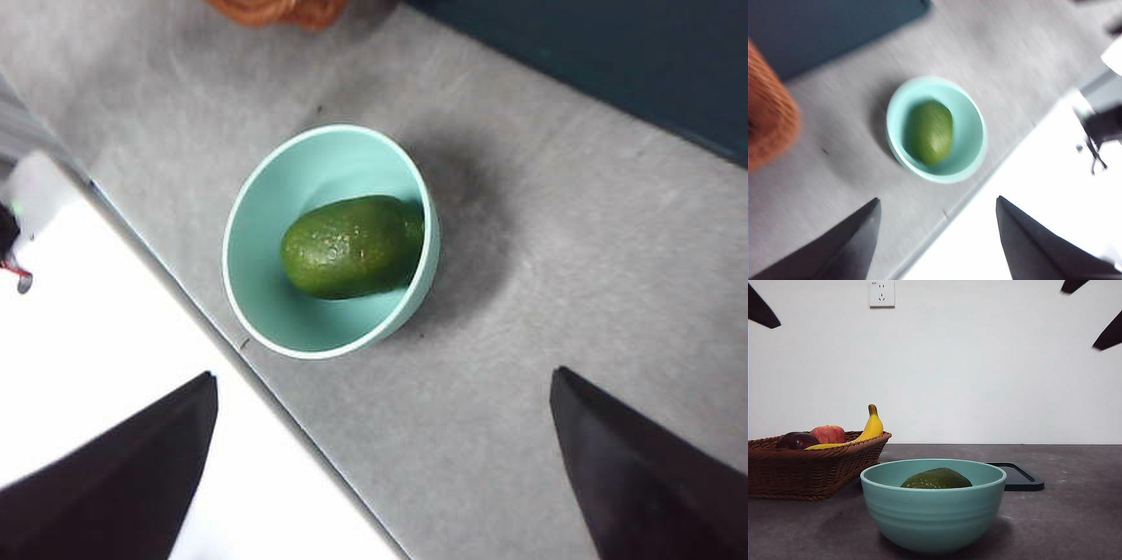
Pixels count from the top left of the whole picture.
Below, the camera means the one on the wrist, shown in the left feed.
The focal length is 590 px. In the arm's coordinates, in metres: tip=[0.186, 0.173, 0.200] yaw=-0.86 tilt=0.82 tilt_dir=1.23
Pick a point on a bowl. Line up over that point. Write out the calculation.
Bowl: pixel (259, 279)
Spot straight below the gripper: (565, 418)
Offset right in the picture ≈ -0.144 m
Offset up in the picture ≈ 0.072 m
Picture right, in the arm's axes = (cos(yaw), sin(yaw)) = (cos(-0.86), sin(-0.86)) = (0.652, -0.758)
Picture up, in the arm's axes = (-sin(yaw), cos(yaw)) = (0.758, 0.652)
Move = offset right × picture right + offset up × picture up = -0.144 × (0.652, -0.758) + 0.072 × (0.758, 0.652) = (-0.039, 0.156) m
Goal = tip + move = (0.186, 0.173) + (-0.039, 0.156) = (0.147, 0.329) m
Distance to move = √((-0.039)² + 0.156²) = 0.161 m
Lined up to begin with (within 0.02 m)? 0.161 ≥ 0.02, so no
